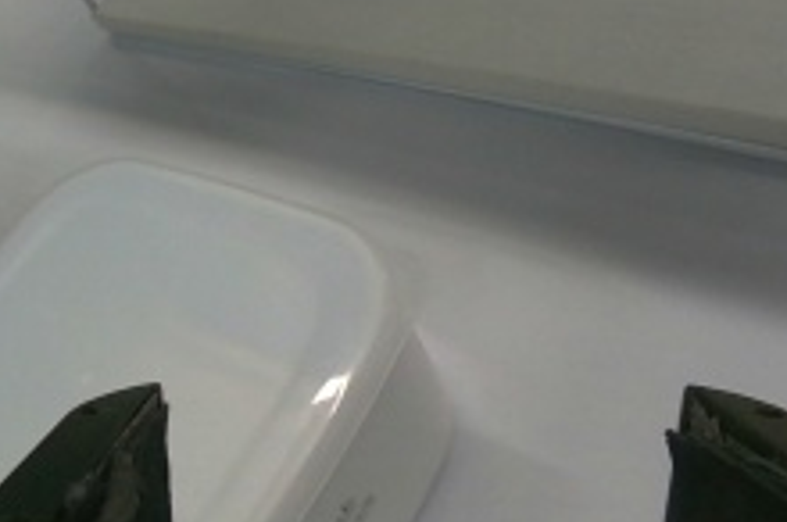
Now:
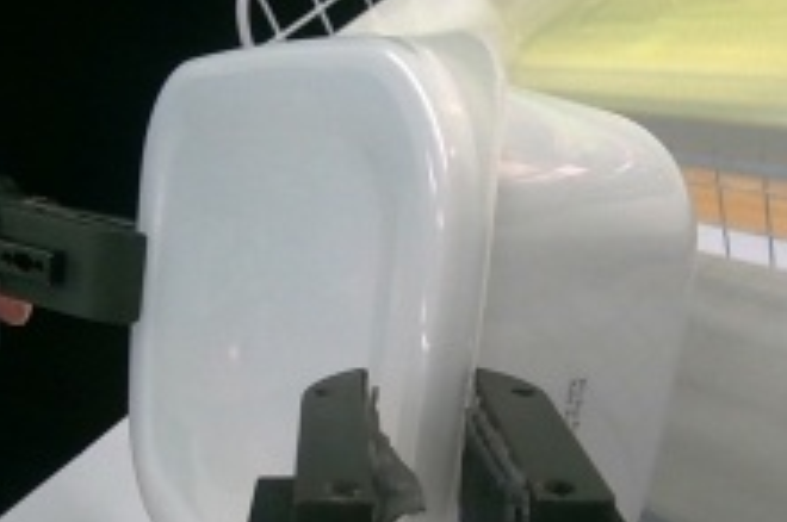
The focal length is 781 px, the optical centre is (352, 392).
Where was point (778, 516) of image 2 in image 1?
[503, 28]
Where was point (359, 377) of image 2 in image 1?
moved
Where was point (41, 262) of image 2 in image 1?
moved
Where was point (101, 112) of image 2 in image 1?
out of view
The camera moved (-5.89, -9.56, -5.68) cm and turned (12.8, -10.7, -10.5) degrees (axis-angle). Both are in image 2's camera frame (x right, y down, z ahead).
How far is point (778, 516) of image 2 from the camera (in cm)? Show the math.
In image 1: (503, 28)
Lens distortion: small
Corrected for the turn = (503, 28) rotated by (-12.8, 10.7, 10.5) degrees = (694, 253)
Disparity in y = 253 - 516 = -263 px
Pixels from centre = 253 - 392 = -139 px
Depth = (focal length * move down - pixels from centre * move ahead) / disparity = (781 * (-9.56) - (-139) * (-5.68)) / (-263) = (-7466.36 - 789.52) / (-263) = -8255.88 / (-263) = 31.4 cm
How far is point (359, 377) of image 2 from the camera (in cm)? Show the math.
In image 1: it moved, so can't triangulate
Depth by eye ≈ 10.8 cm
